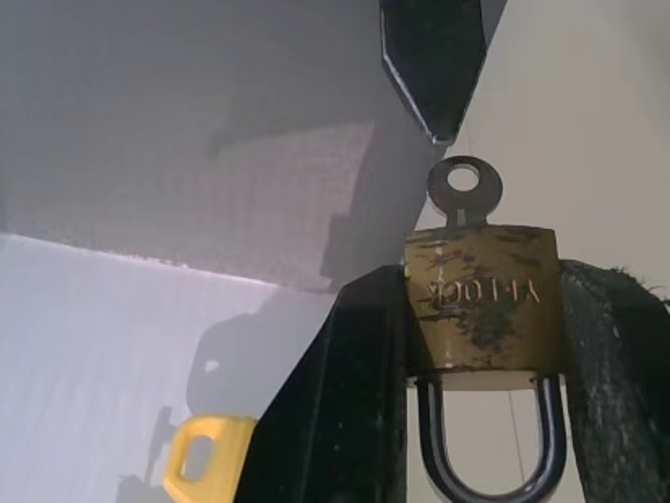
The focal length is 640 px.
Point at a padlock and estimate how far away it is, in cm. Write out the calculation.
Pixel: (482, 283)
Endpoints: (415, 340), (565, 335)
Size in the image = √((565 − 415)² + (340 − 335)²) = 150 px
Physical size ≈ 2.2 cm
Depth = focal length × physical size ÷ size in the image = 640 × 2.2 ÷ 150 = 9.4 cm
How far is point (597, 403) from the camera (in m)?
0.077
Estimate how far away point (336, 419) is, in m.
0.065
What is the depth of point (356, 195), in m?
0.789
